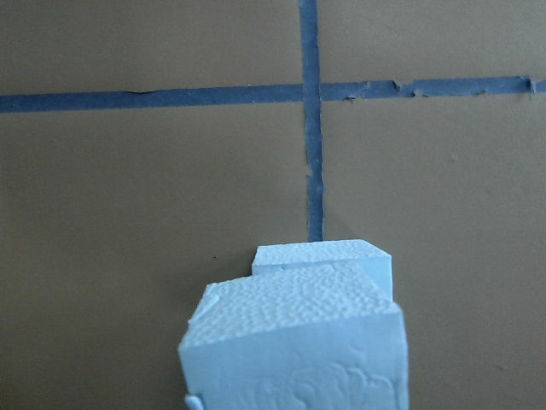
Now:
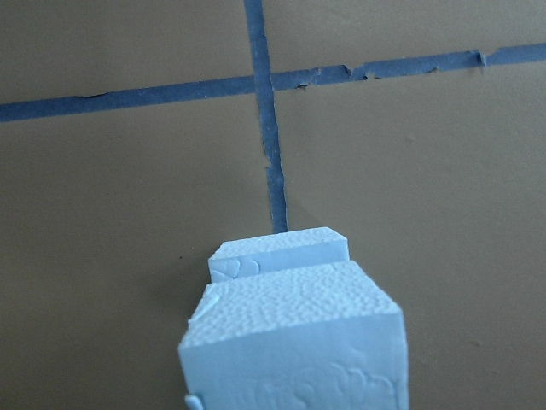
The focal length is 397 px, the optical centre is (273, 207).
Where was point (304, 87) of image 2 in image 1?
[351, 99]
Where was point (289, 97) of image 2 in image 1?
[336, 109]
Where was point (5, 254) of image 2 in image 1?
[46, 241]
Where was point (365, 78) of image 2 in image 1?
[413, 95]
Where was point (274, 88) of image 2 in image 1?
[321, 98]
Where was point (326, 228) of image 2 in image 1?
[362, 241]
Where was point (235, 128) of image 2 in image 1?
[279, 135]
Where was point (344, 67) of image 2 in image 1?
[393, 82]
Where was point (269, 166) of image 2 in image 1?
[310, 174]
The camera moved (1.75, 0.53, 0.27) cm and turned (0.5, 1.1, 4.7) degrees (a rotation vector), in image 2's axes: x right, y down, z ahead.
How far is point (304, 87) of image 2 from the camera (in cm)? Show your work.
In image 1: (351, 99)
Lens distortion: small
Without the rotation = (351, 99) rotated by (-0.5, -1.1, -4.7) degrees = (334, 97)
Shift in x = 334 - 304 = 30 px
Pixels from centre = 334 - 273 = 61 px
Depth = (focal length * move right - pixels from centre * move ahead) / shift = (397 * 1.75 - 61 * 0.27) / 30 = (694.75 - 16.47) / 30 = 678.28 / 30 = 22.6 cm
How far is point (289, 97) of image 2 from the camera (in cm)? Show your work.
In image 1: (336, 109)
Lens distortion: small
Without the rotation = (336, 109) rotated by (-0.5, -1.1, -4.7) degrees = (320, 108)
Shift in x = 320 - 289 = 31 px
Pixels from centre = 320 - 273 = 47 px
Depth = (focal length * move right - pixels from centre * move ahead) / shift = (397 * 1.75 - 47 * 0.27) / 31 = (694.75 - 12.69) / 31 = 682.06 / 31 = 22.0 cm
